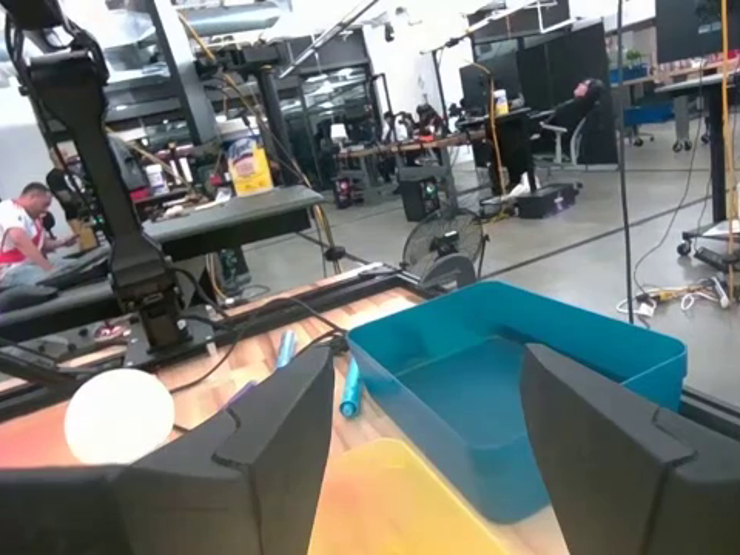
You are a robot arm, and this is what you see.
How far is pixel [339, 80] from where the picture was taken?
Maybe 5581 millimetres.

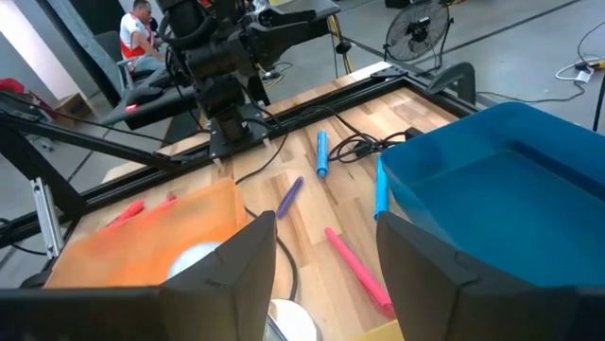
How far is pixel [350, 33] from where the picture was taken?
Maybe 4360 millimetres.

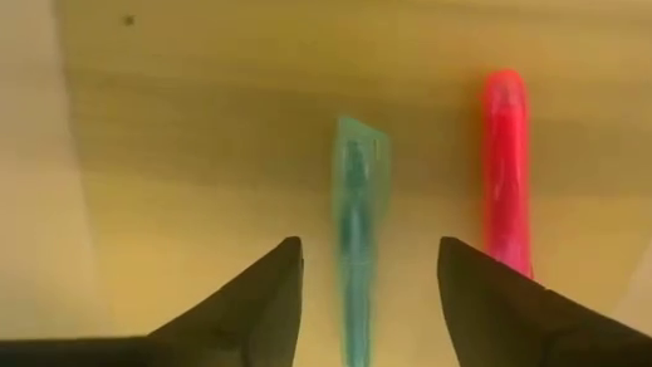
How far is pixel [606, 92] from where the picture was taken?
Maybe 103 millimetres.

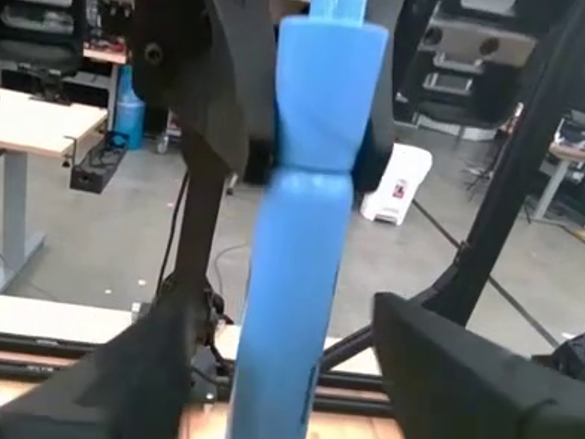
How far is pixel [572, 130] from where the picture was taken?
Maybe 5428 millimetres.

